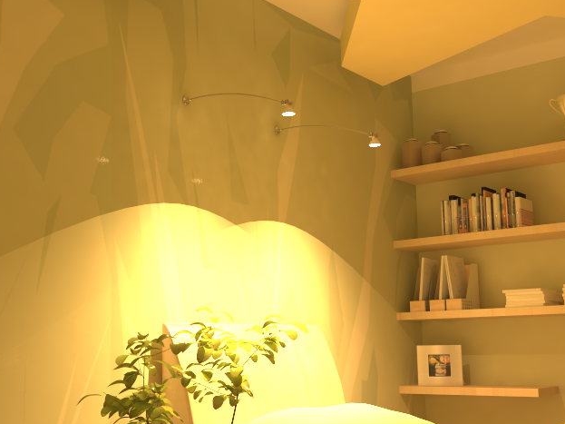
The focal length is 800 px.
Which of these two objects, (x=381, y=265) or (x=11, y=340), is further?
(x=381, y=265)

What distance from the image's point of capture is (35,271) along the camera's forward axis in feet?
8.42

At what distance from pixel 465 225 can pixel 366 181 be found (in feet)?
1.89

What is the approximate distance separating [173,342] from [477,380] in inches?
86.5

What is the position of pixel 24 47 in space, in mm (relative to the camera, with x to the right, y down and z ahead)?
(-857, -545, 2646)

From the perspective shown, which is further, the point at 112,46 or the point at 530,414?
the point at 530,414

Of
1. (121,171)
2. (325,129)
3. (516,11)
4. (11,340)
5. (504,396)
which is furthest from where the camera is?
(504,396)

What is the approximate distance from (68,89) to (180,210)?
26.1 inches

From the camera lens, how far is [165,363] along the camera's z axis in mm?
2237

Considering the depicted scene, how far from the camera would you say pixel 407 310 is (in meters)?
4.59

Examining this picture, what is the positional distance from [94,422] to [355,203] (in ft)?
6.68

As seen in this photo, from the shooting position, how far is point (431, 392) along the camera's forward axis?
430cm

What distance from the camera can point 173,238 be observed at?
311 cm

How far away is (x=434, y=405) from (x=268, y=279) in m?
1.60

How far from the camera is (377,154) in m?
4.52

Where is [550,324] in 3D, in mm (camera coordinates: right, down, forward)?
(1397, 590, 4287)

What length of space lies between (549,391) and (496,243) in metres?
0.83

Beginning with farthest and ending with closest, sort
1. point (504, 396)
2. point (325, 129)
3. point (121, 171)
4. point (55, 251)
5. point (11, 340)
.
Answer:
point (504, 396), point (325, 129), point (121, 171), point (55, 251), point (11, 340)

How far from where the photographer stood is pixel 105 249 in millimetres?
2823

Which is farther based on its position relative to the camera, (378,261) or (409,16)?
(378,261)

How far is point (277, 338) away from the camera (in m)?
2.67

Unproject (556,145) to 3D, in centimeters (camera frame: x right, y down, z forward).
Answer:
(134, -32, 409)

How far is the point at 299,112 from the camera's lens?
3.94 metres
